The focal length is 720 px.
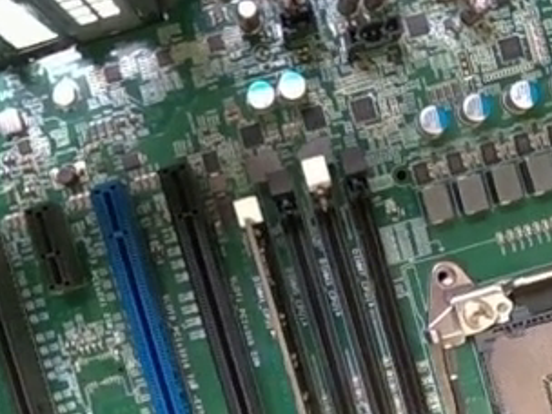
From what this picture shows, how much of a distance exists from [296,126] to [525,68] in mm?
69

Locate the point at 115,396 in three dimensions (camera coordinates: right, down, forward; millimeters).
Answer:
(-49, 57, 212)

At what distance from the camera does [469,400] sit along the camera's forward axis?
20.8 centimetres

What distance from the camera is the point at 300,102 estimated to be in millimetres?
214

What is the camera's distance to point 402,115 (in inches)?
8.38

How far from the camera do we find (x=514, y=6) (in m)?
0.21

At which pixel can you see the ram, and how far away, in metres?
(295, 351), 0.209 metres

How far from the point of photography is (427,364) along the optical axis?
209 mm

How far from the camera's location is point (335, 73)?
8.43 inches

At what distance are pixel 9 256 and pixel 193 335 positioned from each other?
6.0 cm

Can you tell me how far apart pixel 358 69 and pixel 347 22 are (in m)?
0.01

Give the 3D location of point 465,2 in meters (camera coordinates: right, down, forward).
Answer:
(0.055, -0.059, 0.213)

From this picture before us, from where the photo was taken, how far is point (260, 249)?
0.650 ft

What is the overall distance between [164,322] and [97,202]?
0.04 meters

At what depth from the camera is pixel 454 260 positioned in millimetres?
210
